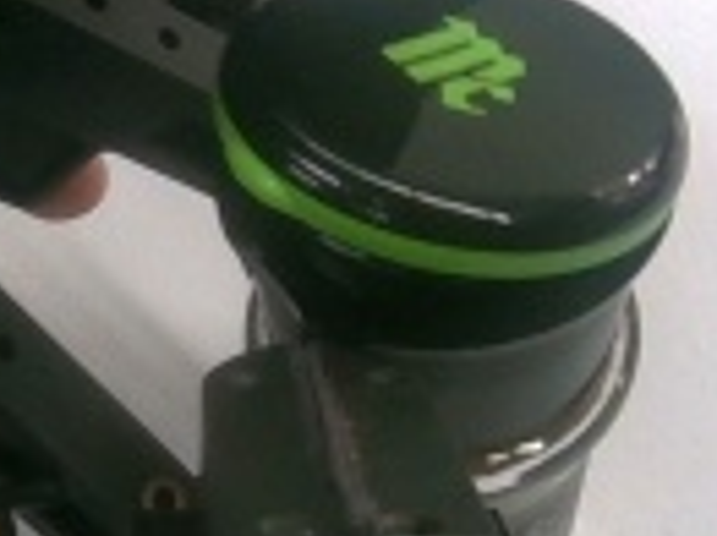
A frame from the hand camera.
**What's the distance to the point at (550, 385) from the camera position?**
0.096m or so.

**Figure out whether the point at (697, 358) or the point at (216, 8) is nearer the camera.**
The point at (216, 8) is nearer the lens.

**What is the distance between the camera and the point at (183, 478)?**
Maybe 0.126m.

